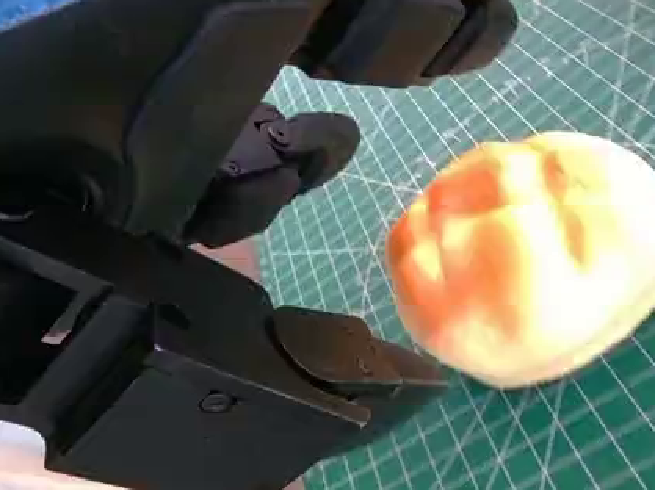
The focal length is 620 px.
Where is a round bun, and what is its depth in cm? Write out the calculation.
Pixel: (533, 254)
Opposite edges: (448, 168), (619, 339)
Size in the image = sqrt((619 - 448)^2 + (339 - 168)^2) = 242 px
Actual size: about 6.5 cm
Distance from the camera = focal length * actual size / size in the image = 620 * 6.5 / 242 = 16.7 cm
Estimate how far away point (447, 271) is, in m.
0.166
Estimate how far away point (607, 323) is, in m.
0.152
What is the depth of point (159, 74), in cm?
6.5
